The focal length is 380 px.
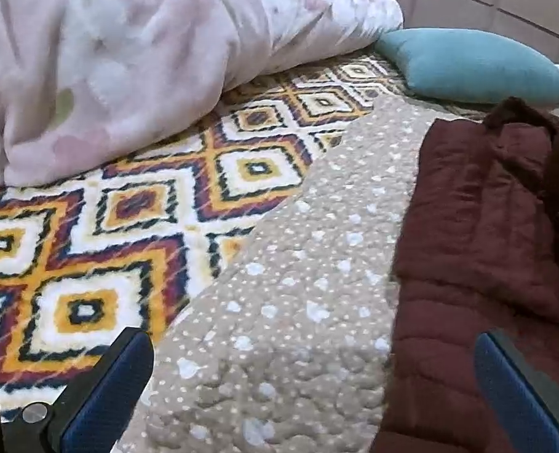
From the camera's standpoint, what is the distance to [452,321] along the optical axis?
8.81 inches

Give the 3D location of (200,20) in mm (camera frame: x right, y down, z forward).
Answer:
(-93, -231, 377)

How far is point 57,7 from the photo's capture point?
27.0cm

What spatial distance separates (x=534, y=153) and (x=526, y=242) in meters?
0.216

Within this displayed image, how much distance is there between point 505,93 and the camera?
647 mm

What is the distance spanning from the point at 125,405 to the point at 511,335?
25.7cm

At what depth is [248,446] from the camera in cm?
18.4

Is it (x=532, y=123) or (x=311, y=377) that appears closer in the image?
(x=311, y=377)

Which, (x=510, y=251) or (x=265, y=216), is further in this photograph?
(x=265, y=216)

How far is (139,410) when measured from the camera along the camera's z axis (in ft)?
0.630

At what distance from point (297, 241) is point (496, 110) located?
0.460 m

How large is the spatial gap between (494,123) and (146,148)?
0.529m

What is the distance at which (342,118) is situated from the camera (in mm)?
548

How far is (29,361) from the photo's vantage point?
0.664 ft

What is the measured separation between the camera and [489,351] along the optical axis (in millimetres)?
93

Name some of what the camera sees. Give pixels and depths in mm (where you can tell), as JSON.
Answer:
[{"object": "diamond-patterned blanket", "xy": [83, 259], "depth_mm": 275}, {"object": "beige dotted quilt", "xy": [293, 278], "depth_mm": 280}, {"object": "rumpled pale pink comforter", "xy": [40, 75], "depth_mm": 286}, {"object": "dark maroon quilted jacket", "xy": [514, 339]}, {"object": "teal pillow", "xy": [471, 66], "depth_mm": 632}]

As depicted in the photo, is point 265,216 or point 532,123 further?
point 532,123

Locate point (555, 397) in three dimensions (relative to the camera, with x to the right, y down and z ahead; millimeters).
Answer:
(64, 41, 65)
